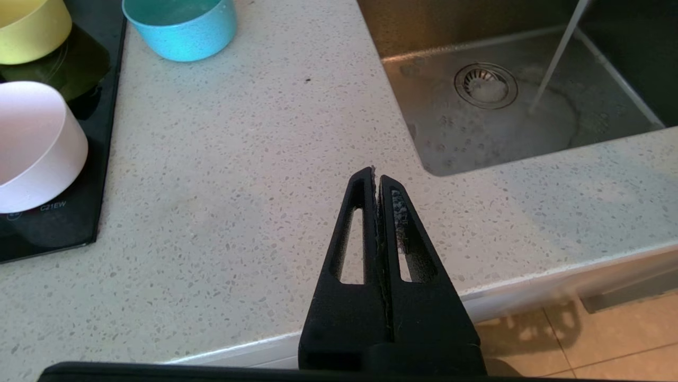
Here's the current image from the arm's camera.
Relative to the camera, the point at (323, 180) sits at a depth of 31.0 cm.
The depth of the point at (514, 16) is 68.1 cm.
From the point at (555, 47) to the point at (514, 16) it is 11.4 cm.
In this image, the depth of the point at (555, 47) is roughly 70.7 cm.
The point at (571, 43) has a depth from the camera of 70.6 cm.
